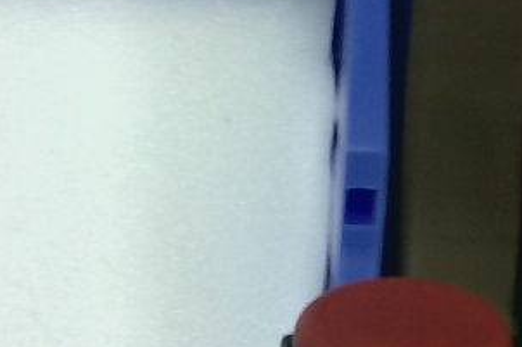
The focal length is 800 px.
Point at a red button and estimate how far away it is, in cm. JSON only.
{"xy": [405, 342], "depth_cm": 13.3}
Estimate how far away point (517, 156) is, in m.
0.350
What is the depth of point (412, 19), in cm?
34.0
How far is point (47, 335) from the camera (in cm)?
32.4
